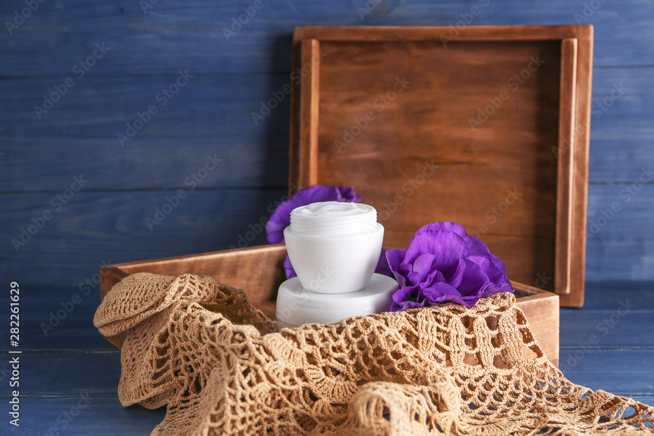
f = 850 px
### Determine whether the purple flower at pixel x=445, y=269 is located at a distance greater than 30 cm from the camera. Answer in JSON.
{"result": true}

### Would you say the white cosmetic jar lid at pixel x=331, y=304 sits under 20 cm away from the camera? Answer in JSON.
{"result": false}

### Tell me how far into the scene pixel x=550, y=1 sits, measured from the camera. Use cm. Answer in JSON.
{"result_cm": 67.9}

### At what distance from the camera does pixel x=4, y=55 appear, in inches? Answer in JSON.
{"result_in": 27.4}

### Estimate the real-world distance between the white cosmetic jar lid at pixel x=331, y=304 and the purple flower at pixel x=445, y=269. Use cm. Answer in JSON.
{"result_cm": 6.9}

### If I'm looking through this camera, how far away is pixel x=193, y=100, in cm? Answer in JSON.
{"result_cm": 70.2}

